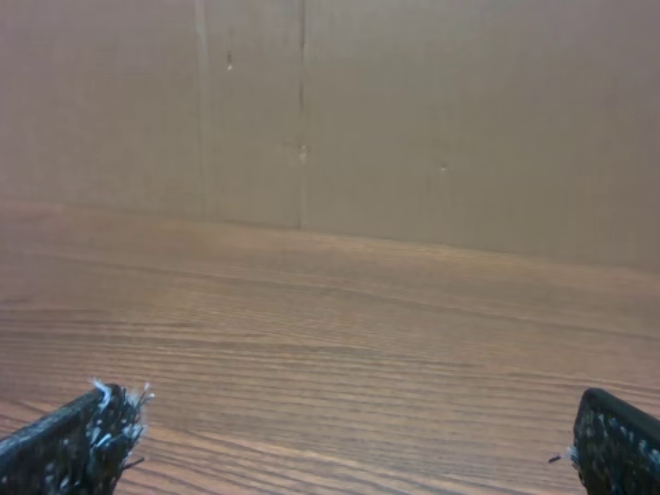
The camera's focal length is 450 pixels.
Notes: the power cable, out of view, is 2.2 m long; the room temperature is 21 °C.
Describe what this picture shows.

Two dark, worn gripper tips reach in over an empty brown wood-grain surface with a plain tan panel behind it.

Give me the range from the camera to the spot at (564, 25). Roughly is fine. Reply in plain English.

Approximately 20 inches.

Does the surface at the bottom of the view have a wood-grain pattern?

Yes, it has a wood-grain pattern.

What's the distance to the spot at (563, 462) from the camera position? Roughly is fine. Reply in plain English.

Somewhere near 12 inches.

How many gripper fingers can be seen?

Two gripper fingers can be seen.

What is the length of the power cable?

2.2 m

Give the depth of the plain tan wall at (476, 124) relative to the camera. Roughly is fine. Reply in plain English.

22 inches.

